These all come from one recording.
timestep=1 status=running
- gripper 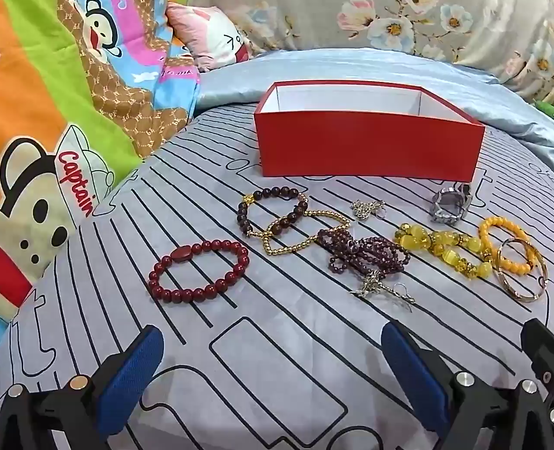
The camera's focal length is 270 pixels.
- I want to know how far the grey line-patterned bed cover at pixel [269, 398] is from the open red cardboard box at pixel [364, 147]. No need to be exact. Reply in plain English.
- About 21 cm.
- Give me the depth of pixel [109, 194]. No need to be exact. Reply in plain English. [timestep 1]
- Estimated at 28 cm.
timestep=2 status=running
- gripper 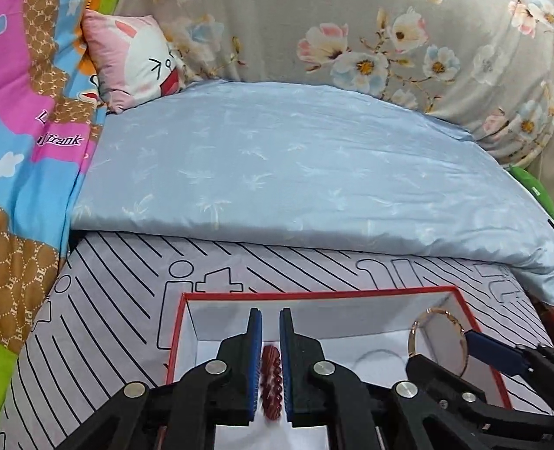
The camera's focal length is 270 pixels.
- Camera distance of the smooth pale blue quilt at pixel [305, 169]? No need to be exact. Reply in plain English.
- The camera is 40 cm from the smooth pale blue quilt at pixel [305, 169].
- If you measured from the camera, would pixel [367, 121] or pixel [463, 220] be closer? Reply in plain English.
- Pixel [463, 220].
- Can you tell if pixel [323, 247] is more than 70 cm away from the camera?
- No.
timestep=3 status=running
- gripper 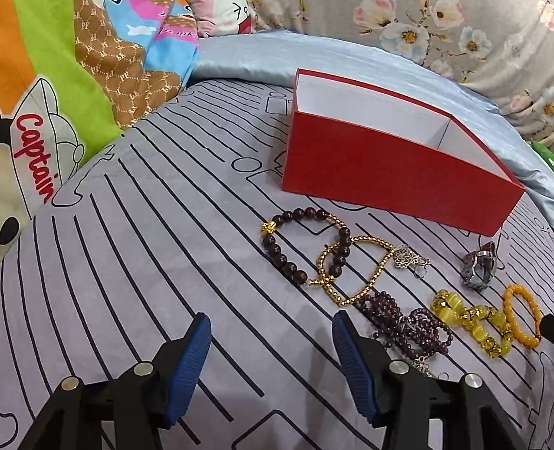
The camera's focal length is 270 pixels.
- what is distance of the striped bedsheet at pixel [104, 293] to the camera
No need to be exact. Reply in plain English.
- Depth: 12 cm.
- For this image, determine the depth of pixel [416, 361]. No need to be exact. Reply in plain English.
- It's about 12 cm away.
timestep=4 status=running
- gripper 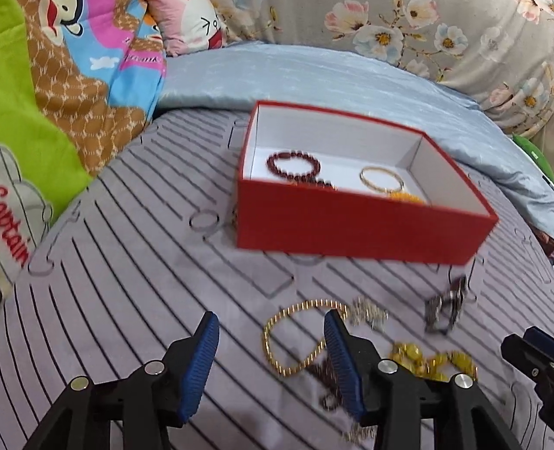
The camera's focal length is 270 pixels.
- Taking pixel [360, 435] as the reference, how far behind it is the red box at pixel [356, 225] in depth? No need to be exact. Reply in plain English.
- Around 7 cm, I think.
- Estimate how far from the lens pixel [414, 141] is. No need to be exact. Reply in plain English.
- Pixel [414, 141] sits about 32 cm away.
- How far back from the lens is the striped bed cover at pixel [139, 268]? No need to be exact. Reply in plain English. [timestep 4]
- 18 cm, roughly.
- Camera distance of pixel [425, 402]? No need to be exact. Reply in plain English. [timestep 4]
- Looks like 6 cm.
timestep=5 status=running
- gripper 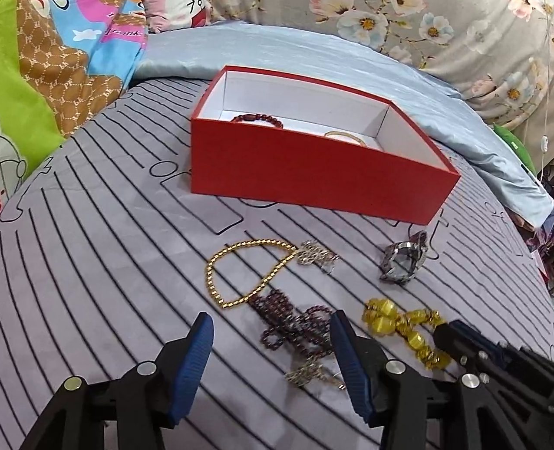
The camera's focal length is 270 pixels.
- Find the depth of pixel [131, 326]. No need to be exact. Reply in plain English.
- The camera is 13 cm from pixel [131, 326].
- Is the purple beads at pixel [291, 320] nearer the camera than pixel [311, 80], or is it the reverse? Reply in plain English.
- That's the purple beads at pixel [291, 320].
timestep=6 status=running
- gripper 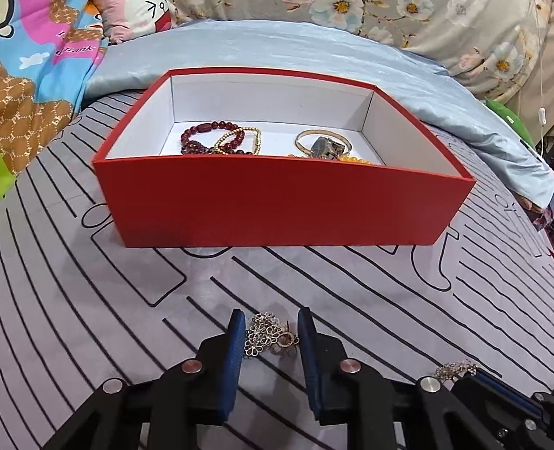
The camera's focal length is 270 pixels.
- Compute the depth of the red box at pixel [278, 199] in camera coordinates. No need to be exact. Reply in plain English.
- 14 cm.
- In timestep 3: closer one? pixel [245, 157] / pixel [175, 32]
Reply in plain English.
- Pixel [245, 157], by the look of it.
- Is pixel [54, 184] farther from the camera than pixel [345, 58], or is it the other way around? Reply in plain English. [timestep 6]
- Pixel [345, 58] is the farther one.
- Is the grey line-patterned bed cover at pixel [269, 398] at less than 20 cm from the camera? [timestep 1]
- Yes.
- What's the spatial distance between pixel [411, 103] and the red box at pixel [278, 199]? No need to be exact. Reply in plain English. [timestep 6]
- Best guess: 38 cm.
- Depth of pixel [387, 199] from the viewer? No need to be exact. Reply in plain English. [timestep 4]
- Estimated at 17 cm.
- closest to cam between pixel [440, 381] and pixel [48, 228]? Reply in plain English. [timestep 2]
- That would be pixel [440, 381].
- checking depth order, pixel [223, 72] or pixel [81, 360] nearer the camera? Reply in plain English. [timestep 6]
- That's pixel [81, 360].
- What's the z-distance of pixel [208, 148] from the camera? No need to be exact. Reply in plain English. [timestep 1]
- 34 cm, roughly.
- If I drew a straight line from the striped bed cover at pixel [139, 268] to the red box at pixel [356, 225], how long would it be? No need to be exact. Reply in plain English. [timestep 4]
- It comes to 16 cm.
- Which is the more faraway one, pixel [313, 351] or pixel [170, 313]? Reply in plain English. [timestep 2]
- The more distant is pixel [170, 313].
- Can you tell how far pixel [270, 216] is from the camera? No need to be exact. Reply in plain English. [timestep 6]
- The depth is 15 cm.
